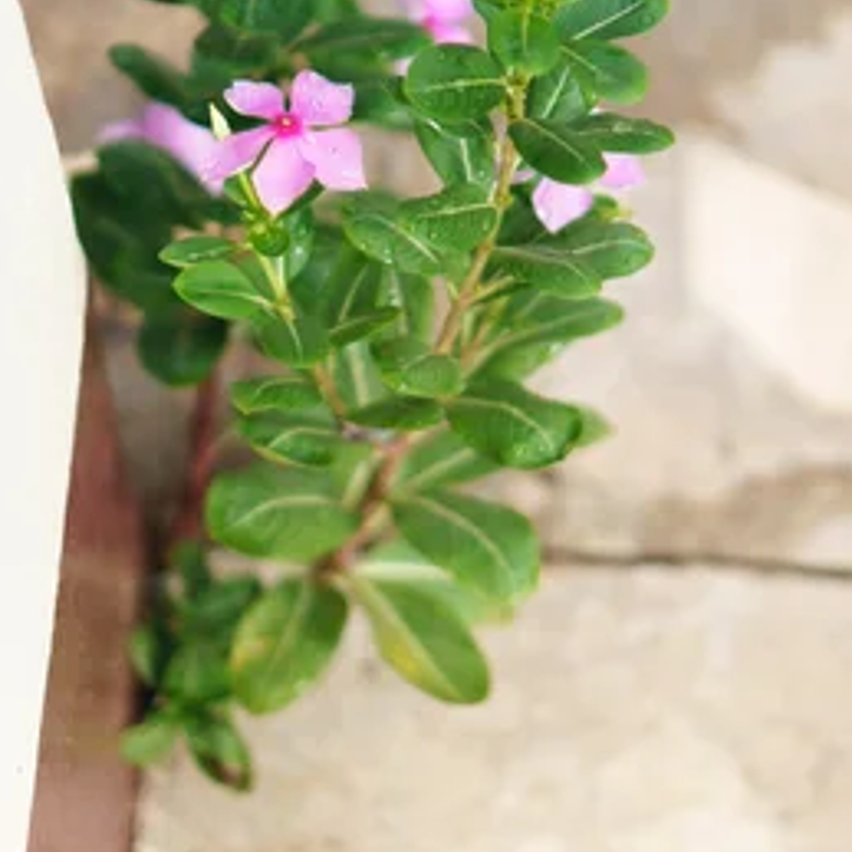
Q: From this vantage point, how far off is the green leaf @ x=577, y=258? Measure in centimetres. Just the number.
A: 74.9
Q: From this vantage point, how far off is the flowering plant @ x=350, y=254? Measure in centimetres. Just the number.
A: 78.5
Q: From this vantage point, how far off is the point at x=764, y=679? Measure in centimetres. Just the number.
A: 95.4
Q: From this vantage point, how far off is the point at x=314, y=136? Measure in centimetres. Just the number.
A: 71.4
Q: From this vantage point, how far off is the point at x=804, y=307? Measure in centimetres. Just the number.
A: 100.4
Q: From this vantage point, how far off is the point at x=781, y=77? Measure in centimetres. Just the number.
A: 103.1
